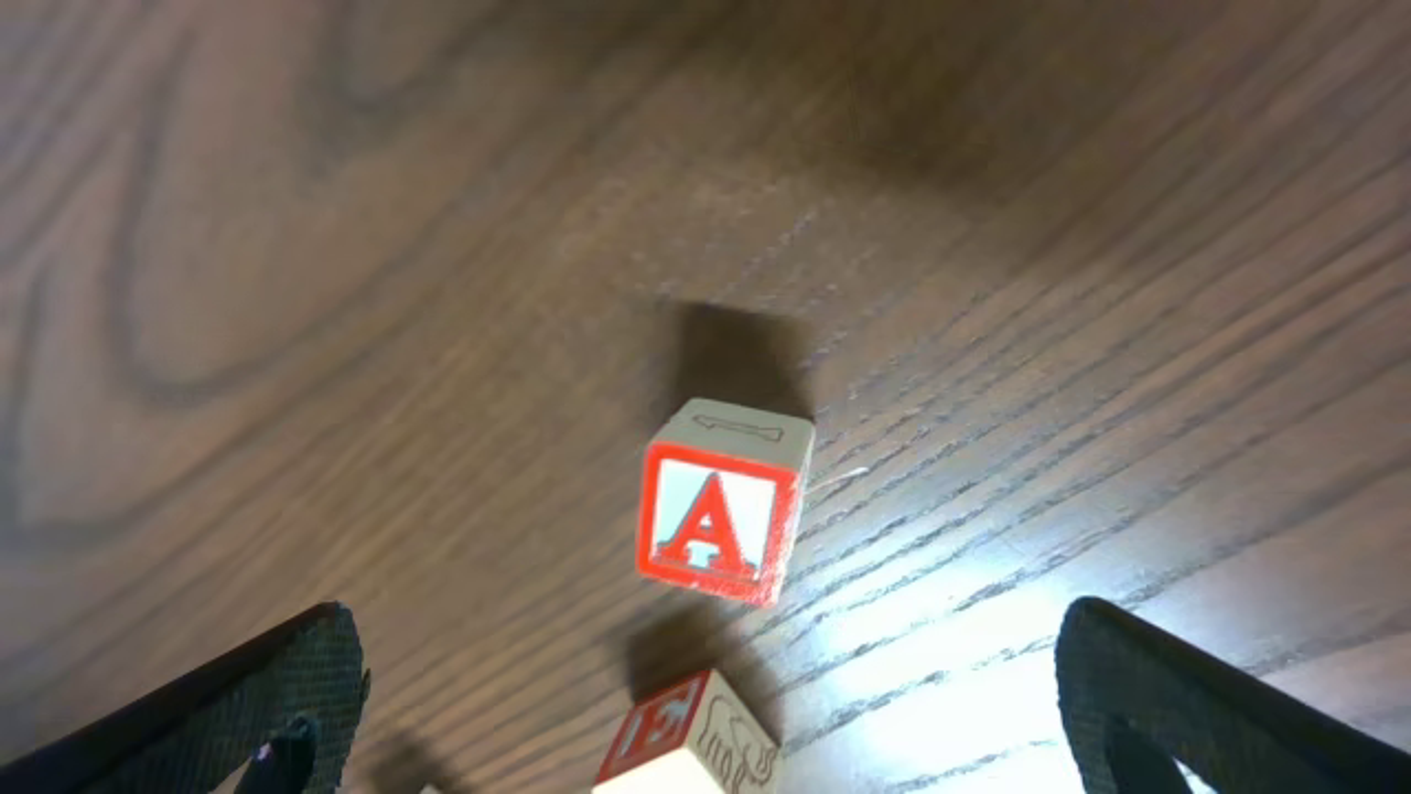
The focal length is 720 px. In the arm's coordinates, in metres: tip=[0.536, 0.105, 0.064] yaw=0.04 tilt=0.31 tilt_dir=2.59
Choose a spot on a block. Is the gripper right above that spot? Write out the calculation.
Block: at (728, 453)
Where the gripper would land: (757, 523)
Offset right in the image ≈ -0.005 m
Offset up in the image ≈ 0.013 m
Image right, in the arm's axes = (cos(yaw), sin(yaw)) = (cos(0.04), sin(0.04)) = (0.999, 0.040)
Image up, in the arm's axes = (-sin(yaw), cos(yaw)) = (-0.040, 0.999)
Move = offset right · image right + offset up · image up = -0.005 · (0.999, 0.040) + 0.013 · (-0.040, 0.999) = (-0.006, 0.013) m
New position = tip + move = (0.536, 0.105) + (-0.006, 0.013) = (0.530, 0.118) m
Length of the move = √((-0.006)² + 0.013²) = 0.014 m
Lined up (within 0.02 m)? 0.014 < 0.02, so yes
